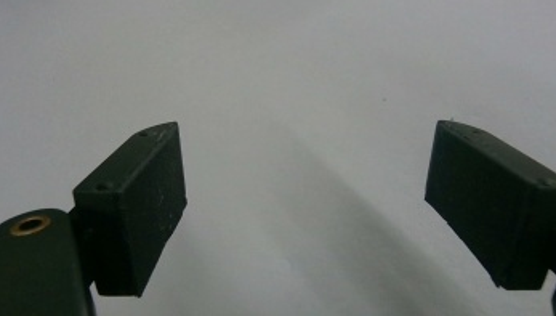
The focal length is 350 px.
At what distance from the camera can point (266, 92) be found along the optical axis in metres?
0.182

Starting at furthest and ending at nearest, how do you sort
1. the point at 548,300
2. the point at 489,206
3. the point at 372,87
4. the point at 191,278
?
the point at 372,87
the point at 191,278
the point at 548,300
the point at 489,206

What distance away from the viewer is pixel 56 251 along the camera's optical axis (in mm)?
62

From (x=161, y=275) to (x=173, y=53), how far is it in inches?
5.24

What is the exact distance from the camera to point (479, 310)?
0.374 ft

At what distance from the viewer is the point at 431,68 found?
6.55 inches

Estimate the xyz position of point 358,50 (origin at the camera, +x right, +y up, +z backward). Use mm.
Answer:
(42, 57, -182)

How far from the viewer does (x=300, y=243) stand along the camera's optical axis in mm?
139

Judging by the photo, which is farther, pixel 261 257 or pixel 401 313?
pixel 261 257

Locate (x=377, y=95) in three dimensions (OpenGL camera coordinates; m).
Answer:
(0.048, 0.030, -0.166)

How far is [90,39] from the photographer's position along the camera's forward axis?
0.792 feet

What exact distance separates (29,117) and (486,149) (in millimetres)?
244

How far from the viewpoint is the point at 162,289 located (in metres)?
0.142

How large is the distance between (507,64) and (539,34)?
2.5 cm

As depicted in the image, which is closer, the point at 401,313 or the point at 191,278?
the point at 401,313

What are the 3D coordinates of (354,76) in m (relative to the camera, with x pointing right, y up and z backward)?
(0.039, 0.041, -0.174)

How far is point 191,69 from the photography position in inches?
8.01

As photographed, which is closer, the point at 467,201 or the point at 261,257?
the point at 467,201

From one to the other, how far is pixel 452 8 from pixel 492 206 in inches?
5.73

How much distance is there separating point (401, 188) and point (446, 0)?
0.117 metres

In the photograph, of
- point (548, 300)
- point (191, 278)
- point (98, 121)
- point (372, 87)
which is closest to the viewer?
point (548, 300)

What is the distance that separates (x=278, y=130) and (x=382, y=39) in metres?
0.076

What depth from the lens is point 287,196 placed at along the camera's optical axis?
15.0 cm
